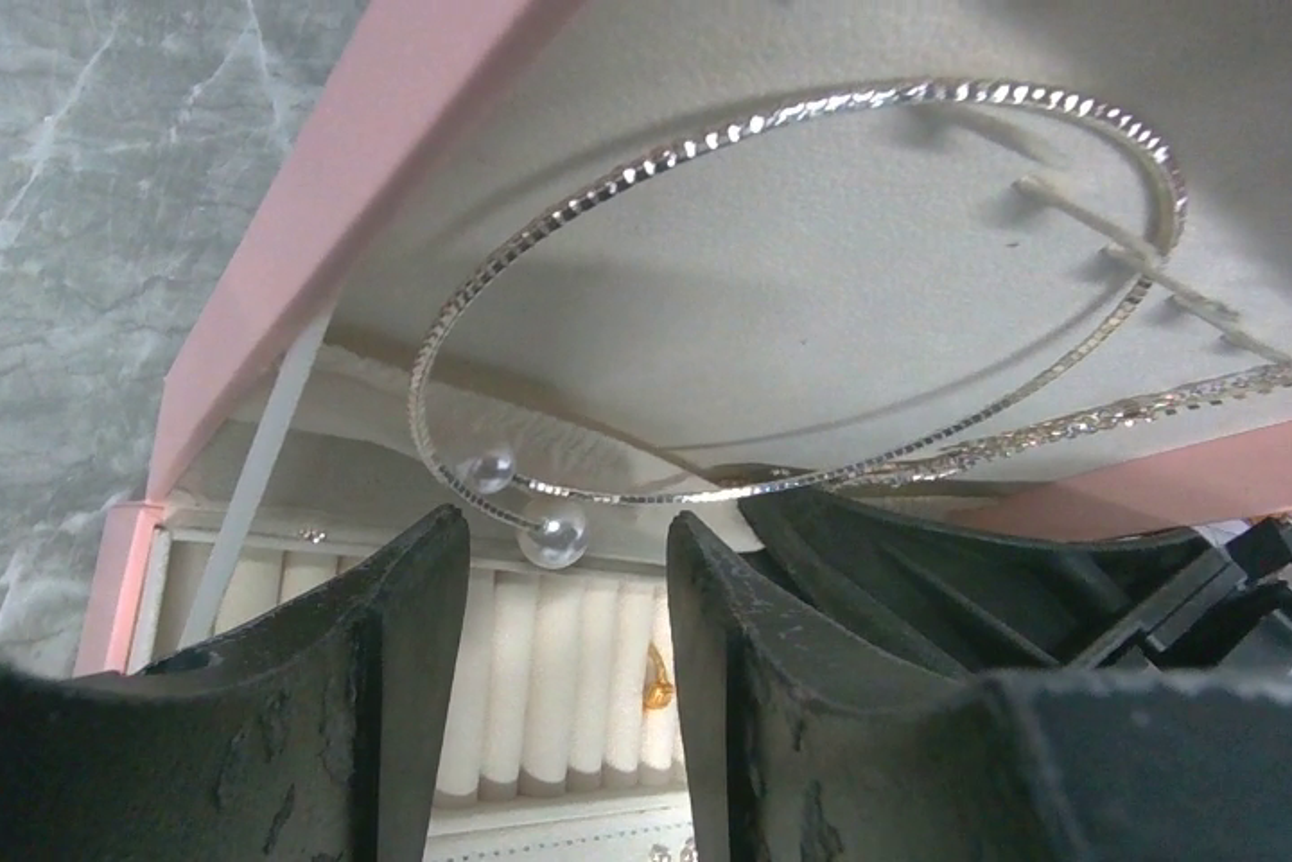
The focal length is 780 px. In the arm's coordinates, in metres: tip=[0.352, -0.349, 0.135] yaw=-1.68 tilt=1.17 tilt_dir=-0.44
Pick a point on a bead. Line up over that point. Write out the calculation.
Bead: pixel (485, 471)
Where the gripper would land: (508, 529)
Gap right in the picture ≈ -0.014 m
Gap up in the picture ≈ 0.011 m
Picture right, in the arm's axes = (cos(yaw), sin(yaw)) = (cos(-1.68), sin(-1.68)) = (-0.109, -0.994)
Picture up, in the arm's axes = (-sin(yaw), cos(yaw)) = (0.994, -0.109)
Move = gap right * picture right + gap up * picture up = -0.014 * (-0.109, -0.994) + 0.011 * (0.994, -0.109) = (0.012, 0.013) m
New position = tip + move = (0.352, -0.349) + (0.012, 0.013) = (0.364, -0.336) m
Distance to move = sqrt(0.012^2 + 0.013^2) = 0.018 m
Lined up already (within 0.02 m)? 0.018 < 0.02, so yes
